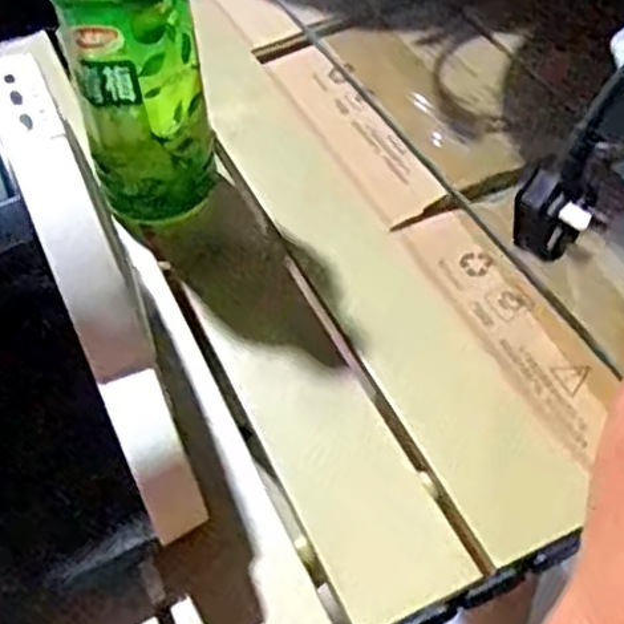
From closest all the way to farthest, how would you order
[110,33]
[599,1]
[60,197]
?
1. [60,197]
2. [110,33]
3. [599,1]

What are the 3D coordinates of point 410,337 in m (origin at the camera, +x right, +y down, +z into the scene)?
(0.052, 0.013, 0.466)

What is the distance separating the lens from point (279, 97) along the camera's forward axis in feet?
1.93

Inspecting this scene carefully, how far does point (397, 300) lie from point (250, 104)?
0.533 feet

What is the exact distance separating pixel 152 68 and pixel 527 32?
0.38 m

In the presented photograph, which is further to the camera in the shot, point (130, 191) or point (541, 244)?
point (130, 191)

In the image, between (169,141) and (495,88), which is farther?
(495,88)

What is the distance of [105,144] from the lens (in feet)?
1.46

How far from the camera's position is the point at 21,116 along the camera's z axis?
1.134ft

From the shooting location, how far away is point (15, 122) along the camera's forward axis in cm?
34.2

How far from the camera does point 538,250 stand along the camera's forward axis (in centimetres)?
36.0

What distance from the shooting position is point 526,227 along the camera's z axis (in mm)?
359

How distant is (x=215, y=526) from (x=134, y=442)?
2.71 inches

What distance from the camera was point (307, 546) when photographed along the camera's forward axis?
37.9 centimetres

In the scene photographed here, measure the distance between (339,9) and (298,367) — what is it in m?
0.40

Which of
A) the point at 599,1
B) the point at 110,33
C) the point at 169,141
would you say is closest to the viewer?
the point at 110,33

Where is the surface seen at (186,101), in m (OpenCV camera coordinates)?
(-0.063, -0.106, 0.441)

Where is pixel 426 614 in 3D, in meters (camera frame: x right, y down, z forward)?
(0.044, 0.115, 0.345)

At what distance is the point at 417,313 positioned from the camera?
489mm

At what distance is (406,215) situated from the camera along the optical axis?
58.7 centimetres

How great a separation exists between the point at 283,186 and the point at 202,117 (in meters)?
0.07

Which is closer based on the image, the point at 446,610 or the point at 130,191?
the point at 446,610
